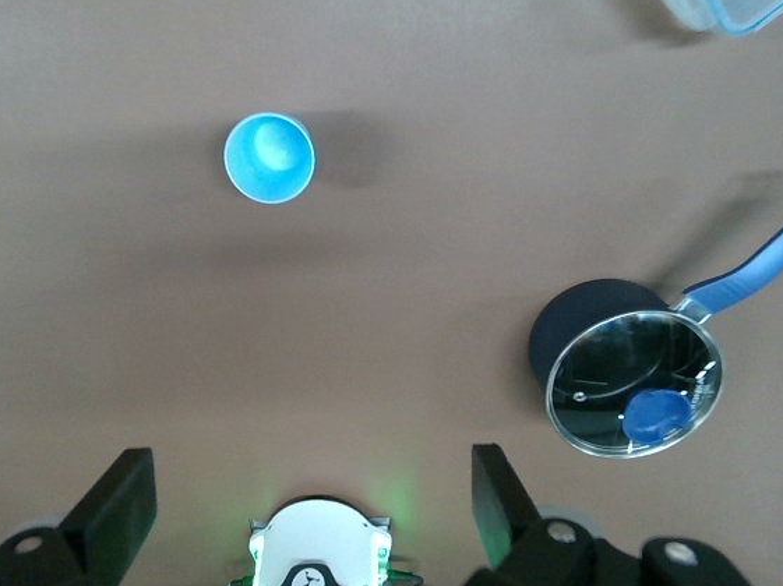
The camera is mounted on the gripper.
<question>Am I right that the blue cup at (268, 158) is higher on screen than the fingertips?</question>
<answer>yes</answer>
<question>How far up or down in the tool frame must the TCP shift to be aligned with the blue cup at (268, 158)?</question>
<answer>up by 0.112 metres</answer>
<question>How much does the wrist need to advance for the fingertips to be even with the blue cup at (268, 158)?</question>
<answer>approximately 0.377 metres</answer>
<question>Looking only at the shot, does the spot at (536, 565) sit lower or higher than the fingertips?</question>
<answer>lower</answer>
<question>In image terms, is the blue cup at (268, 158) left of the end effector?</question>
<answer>yes</answer>
